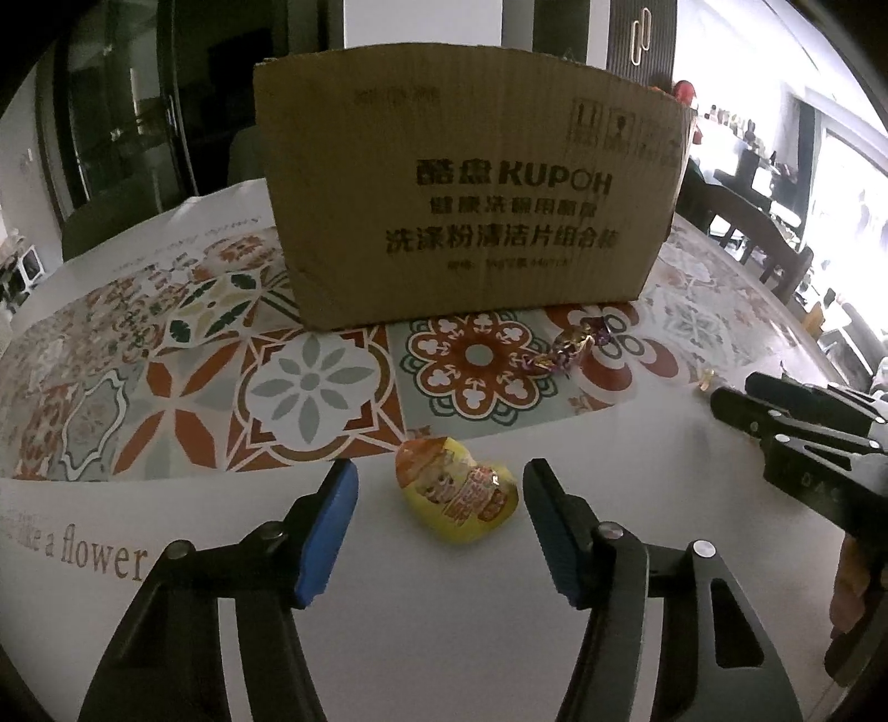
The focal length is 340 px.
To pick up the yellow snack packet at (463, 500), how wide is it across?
0.030 m
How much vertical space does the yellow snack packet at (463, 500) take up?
0.020 m
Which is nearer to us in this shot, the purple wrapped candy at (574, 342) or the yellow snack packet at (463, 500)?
The yellow snack packet
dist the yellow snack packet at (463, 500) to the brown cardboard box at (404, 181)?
0.131 m
